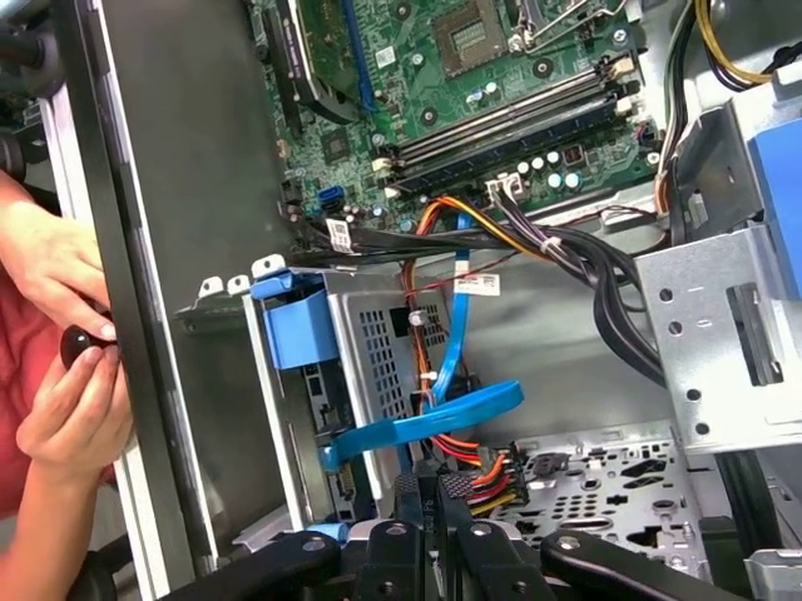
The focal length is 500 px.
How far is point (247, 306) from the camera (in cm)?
22.1
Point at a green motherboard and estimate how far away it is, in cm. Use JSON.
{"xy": [444, 68], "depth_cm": 32.1}
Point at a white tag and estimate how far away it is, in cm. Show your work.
Pixel: (338, 228)
Endpoints: (336, 221), (342, 252)
Size in the image = √((342 - 336)² + (252 - 221)²) = 32 px
True size ≈ 1.8 cm
Distance = focal length × true size / size in the image = 500 × 1.8 / 32 = 28.1 cm
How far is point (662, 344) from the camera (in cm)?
14.7
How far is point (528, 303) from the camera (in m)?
0.324
